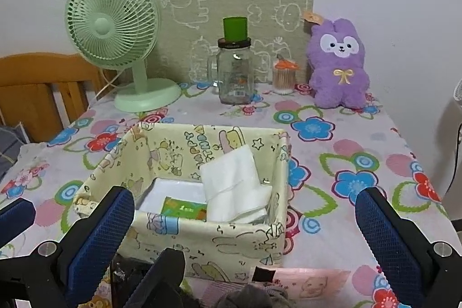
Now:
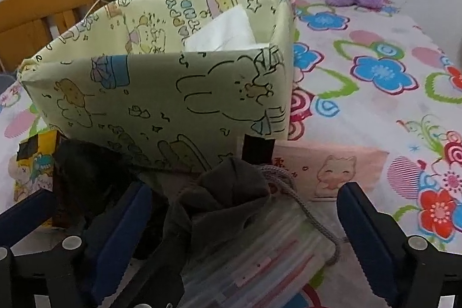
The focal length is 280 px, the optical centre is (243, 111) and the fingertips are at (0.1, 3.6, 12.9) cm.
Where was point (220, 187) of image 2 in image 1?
[243, 304]
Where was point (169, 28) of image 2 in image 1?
[186, 154]
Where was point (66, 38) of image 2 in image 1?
[105, 166]
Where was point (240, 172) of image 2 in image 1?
[255, 295]
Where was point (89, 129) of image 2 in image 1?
[137, 249]
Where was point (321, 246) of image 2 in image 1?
out of view
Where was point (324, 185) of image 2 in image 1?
[306, 292]
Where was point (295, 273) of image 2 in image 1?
out of view
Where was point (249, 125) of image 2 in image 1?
[259, 260]
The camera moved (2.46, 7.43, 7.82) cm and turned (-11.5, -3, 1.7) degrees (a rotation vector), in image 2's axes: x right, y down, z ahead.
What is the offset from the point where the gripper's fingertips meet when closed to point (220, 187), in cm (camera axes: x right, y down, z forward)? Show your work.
Match in image 1: (243, 304)
Lens distortion: too large to triangulate
Estimated depth ~ 12.8 cm
Right of the camera = (x - centre x) * depth / focal length = (220 - 243) * 12.8 / 280 = -1.1 cm
Down from the camera = (y - centre y) * depth / focal length = (187 - 111) * 12.8 / 280 = 3.5 cm
From the fingertips = (right, down, depth) - fingertips = (-1.1, 3.5, 12.8) - (0.1, 3.6, 12.9) = (-1.2, -0.1, -0.1) cm
Between the fingers? yes
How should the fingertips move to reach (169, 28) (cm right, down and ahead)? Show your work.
Match in image 1: (186, 154)
Lens distortion: too large to triangulate
Estimated depth ~ 28.2 cm
Right of the camera ~ -8.0 cm
Down from the camera ~ -8.8 cm
From the fingertips = (right, down, depth) - fingertips = (-8.0, -8.8, 28.2) - (0.1, 3.6, 12.9) = (-8.1, -12.4, 15.3) cm
Between the fingers? no
